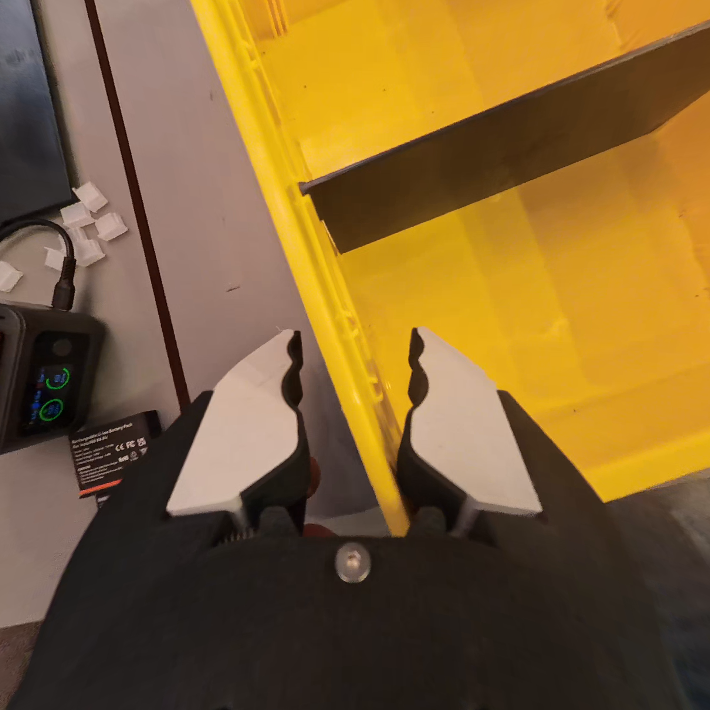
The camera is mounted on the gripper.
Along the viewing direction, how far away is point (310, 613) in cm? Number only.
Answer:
4.3
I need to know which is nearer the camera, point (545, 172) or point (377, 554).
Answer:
point (377, 554)
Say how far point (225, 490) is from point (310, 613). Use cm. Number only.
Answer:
3.0
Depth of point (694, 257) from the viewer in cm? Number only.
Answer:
15.4
